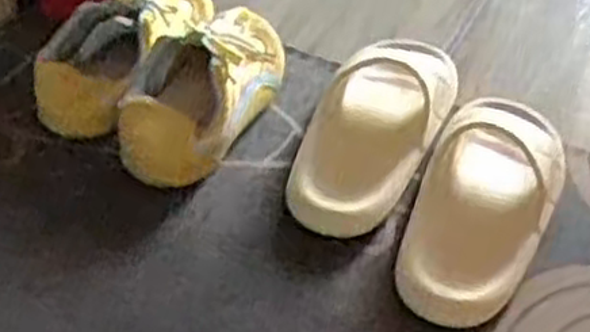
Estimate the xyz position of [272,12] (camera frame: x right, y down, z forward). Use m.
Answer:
(-0.028, -0.188, 1.174)

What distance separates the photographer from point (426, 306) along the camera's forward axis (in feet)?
2.449

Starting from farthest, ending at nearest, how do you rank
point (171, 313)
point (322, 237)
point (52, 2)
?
point (52, 2)
point (322, 237)
point (171, 313)

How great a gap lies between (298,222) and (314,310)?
0.285ft

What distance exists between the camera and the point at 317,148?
84.3 centimetres

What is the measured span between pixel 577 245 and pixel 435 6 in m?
0.487

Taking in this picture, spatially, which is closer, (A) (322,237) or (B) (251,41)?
(A) (322,237)

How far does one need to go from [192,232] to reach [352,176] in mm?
149

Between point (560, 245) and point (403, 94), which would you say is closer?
point (560, 245)

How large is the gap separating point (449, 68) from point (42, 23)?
16.99 inches

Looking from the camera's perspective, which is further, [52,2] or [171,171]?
[52,2]

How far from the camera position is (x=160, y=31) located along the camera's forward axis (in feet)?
2.846

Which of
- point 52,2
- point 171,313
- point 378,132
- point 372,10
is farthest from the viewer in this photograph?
point 372,10

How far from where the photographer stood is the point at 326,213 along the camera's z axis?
80.2cm

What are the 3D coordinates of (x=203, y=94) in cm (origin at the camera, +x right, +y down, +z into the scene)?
(-8.6, -6.7, 89.2)

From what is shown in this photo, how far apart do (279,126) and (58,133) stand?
0.675ft

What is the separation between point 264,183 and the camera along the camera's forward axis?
33.73 inches

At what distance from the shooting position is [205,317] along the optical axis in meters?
0.733

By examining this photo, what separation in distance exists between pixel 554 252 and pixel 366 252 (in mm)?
162

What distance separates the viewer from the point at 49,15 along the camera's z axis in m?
1.011

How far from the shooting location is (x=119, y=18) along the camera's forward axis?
2.863 ft

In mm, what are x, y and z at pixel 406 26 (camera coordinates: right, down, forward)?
(142, -177, 1219)

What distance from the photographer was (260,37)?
0.932m
